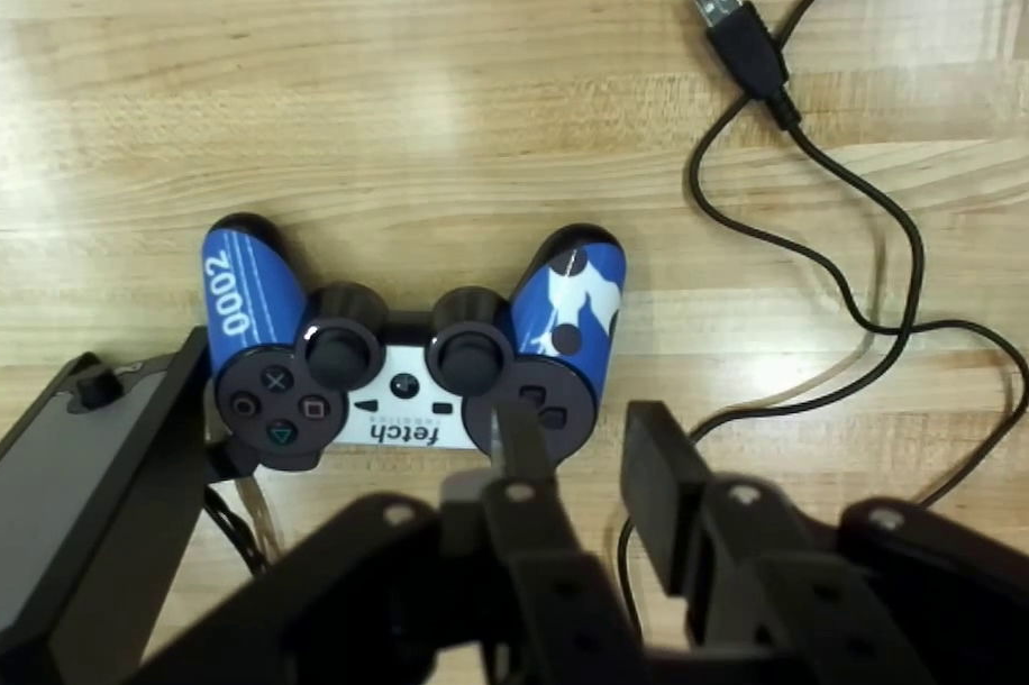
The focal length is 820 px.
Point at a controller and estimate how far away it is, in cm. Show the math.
Position in the image: (339, 372)
Edges: (209, 340), (611, 352)
Span in the image = sqrt((611 - 209)^2 + (352 - 340)^2) = 402 px
Actual span: about 14.1 cm
Distance = focal length * actual span / span in the image = 820 * 14.1 / 402 = 28.8 cm
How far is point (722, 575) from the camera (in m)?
0.117
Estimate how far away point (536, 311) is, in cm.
27.8
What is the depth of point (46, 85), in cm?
30.0
